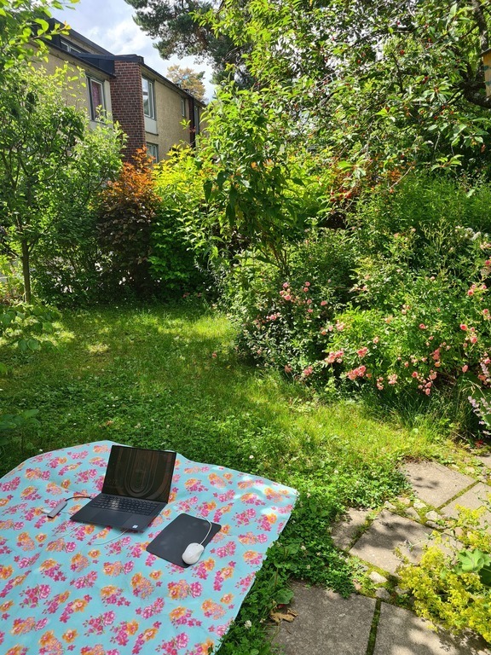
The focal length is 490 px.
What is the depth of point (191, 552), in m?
1.90
